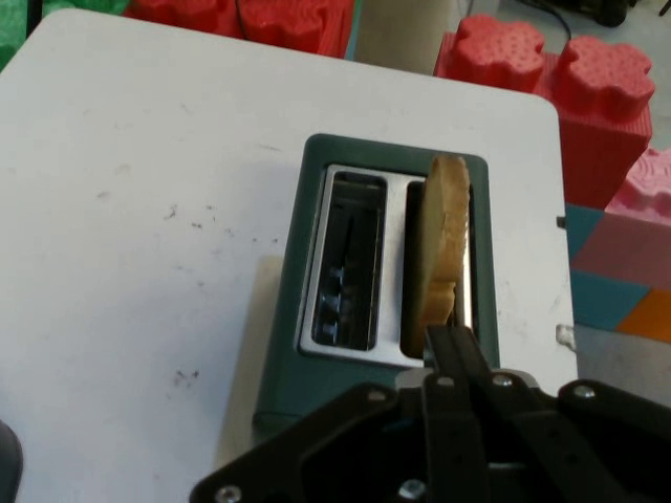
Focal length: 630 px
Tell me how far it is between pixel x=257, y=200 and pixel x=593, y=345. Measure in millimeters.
882 mm

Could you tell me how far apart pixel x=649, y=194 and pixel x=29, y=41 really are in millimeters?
854 mm

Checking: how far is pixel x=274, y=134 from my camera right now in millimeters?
654 mm

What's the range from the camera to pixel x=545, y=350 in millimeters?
531 mm

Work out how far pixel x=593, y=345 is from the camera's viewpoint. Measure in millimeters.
1231 mm

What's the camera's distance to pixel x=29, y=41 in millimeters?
706 mm

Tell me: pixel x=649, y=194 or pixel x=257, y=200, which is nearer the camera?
pixel x=257, y=200

